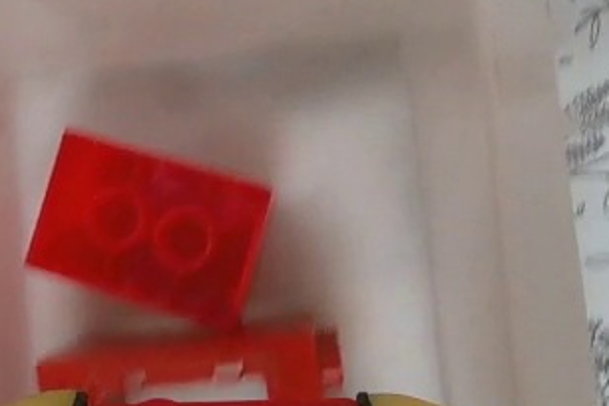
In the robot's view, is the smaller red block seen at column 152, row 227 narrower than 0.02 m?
No

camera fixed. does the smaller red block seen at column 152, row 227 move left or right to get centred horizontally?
right

